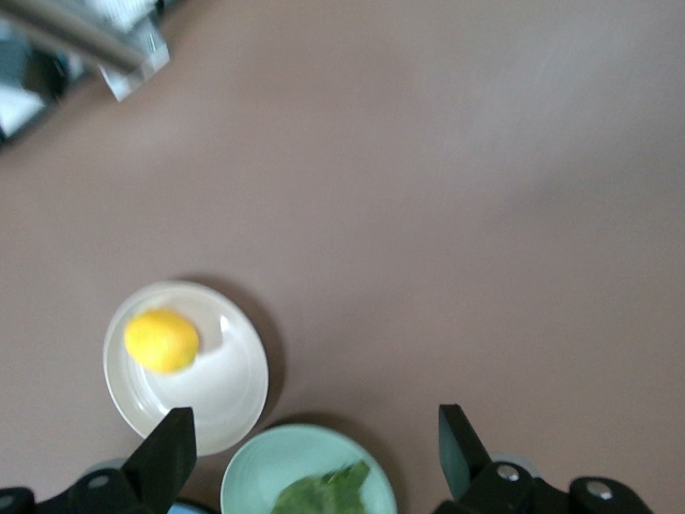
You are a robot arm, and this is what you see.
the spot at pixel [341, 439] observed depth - 44.6cm.
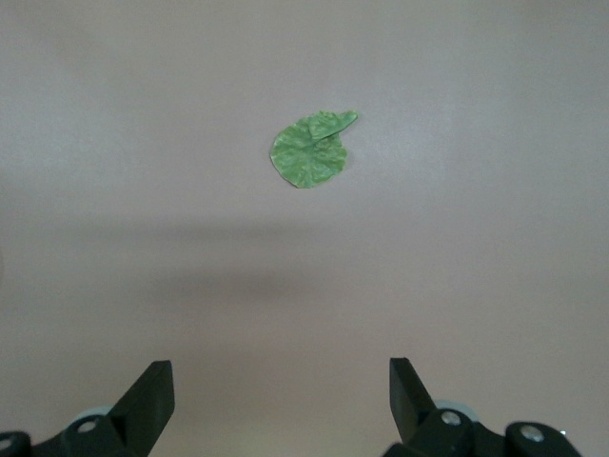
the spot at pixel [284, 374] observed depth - 63.5cm.
